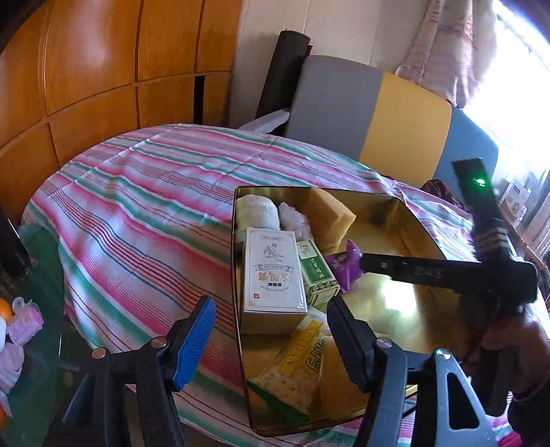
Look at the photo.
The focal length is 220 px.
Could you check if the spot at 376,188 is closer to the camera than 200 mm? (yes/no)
no
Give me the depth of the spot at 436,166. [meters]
0.811 m
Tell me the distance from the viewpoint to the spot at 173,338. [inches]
2.9 in
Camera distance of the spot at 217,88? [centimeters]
107.5 cm
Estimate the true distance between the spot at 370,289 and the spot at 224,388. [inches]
8.0 in
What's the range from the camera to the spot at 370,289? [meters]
0.248 m
